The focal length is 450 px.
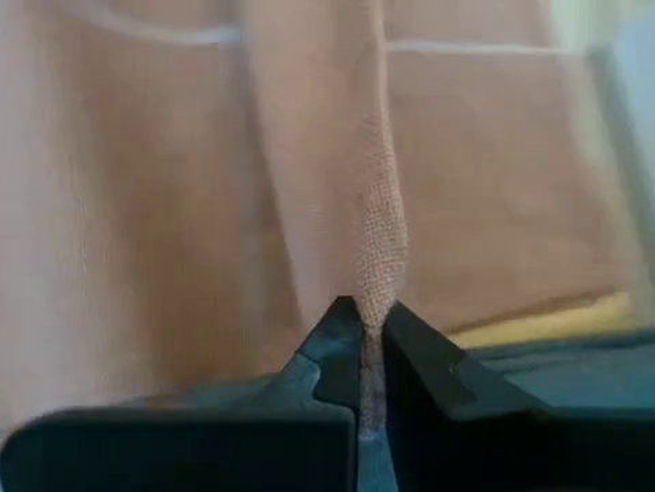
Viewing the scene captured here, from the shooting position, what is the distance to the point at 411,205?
215 millimetres

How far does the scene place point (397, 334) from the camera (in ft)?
0.274

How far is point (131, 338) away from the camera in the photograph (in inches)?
6.41

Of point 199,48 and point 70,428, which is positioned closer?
point 70,428

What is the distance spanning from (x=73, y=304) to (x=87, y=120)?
71mm

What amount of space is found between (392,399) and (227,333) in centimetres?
10.0

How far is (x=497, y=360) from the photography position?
204 millimetres

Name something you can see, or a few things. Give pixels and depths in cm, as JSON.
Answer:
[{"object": "towel", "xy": [372, 304], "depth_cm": 10.2}]

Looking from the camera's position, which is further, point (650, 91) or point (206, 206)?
point (650, 91)

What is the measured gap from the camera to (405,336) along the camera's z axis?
8.2cm

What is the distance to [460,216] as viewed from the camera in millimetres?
225

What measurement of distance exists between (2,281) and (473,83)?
23.6 centimetres

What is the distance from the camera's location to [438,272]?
0.699ft

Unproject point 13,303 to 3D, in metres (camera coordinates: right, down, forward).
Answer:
(-0.108, 0.020, 0.153)

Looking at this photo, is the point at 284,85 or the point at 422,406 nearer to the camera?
the point at 422,406

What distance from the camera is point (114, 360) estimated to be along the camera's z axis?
16.0 centimetres

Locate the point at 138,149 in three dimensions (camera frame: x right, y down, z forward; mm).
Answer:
(-75, -38, 176)

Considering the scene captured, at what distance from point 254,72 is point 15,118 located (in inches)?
3.69
